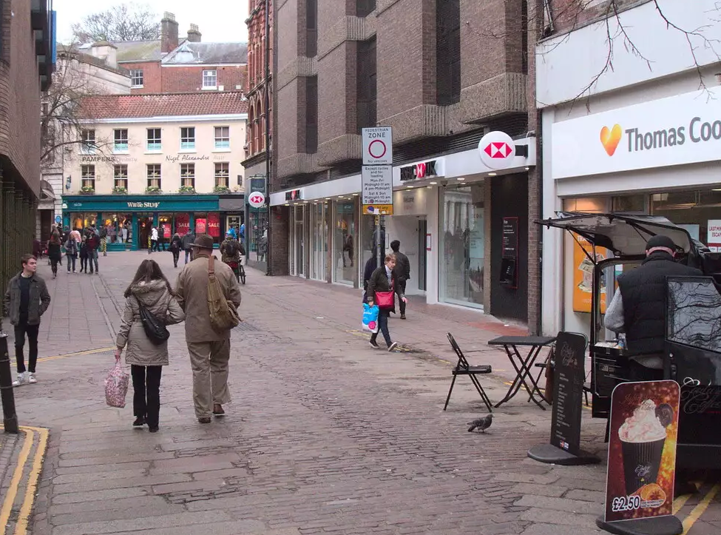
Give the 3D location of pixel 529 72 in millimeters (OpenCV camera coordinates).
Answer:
(3293, -3799, 17714)

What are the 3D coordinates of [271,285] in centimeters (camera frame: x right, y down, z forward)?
(-338, 66, 3382)

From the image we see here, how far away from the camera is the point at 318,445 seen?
27.0ft

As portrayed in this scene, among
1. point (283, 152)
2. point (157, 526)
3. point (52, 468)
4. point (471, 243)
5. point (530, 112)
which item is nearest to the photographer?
point (157, 526)

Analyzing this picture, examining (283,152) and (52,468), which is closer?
(52,468)

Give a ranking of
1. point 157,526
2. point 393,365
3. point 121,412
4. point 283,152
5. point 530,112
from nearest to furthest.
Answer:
point 157,526
point 121,412
point 393,365
point 530,112
point 283,152

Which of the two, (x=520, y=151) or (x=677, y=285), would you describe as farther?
(x=520, y=151)

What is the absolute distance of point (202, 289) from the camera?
8847 millimetres

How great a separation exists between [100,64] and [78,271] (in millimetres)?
30219

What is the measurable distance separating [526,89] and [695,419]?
40.6 ft

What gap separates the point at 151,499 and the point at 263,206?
37862 mm

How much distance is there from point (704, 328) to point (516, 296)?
1286cm

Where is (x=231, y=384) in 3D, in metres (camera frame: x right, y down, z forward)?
(-1.71, 1.54, 11.87)

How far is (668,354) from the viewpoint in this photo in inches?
267

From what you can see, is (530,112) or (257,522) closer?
(257,522)

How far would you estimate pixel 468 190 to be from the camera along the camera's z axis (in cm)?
2213

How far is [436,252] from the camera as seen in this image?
24144 mm

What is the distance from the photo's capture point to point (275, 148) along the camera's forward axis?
39.0 meters

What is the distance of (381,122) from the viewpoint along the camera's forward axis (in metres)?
25.4

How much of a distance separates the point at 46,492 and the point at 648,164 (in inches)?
420

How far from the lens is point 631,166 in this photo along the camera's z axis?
1470cm

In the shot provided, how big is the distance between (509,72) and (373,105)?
9.61 m

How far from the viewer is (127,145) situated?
205 ft
